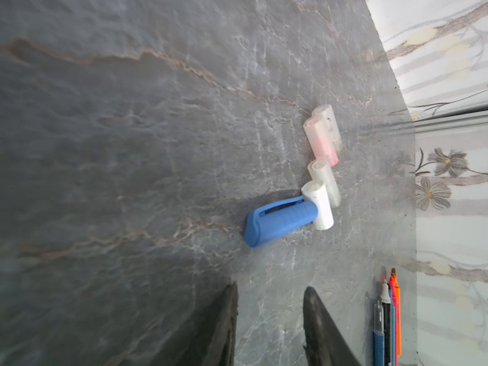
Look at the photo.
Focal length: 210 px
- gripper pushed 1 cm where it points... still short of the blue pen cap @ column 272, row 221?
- yes
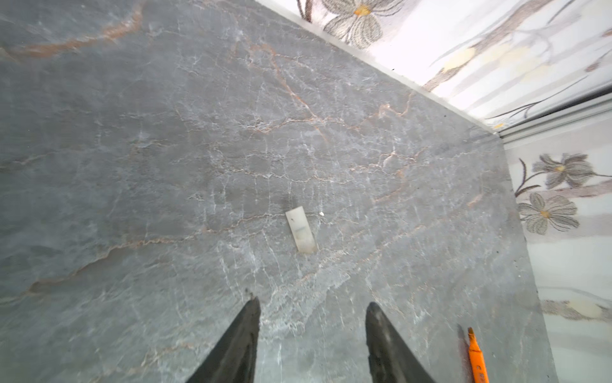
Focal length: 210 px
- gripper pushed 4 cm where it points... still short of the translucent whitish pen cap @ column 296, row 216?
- yes
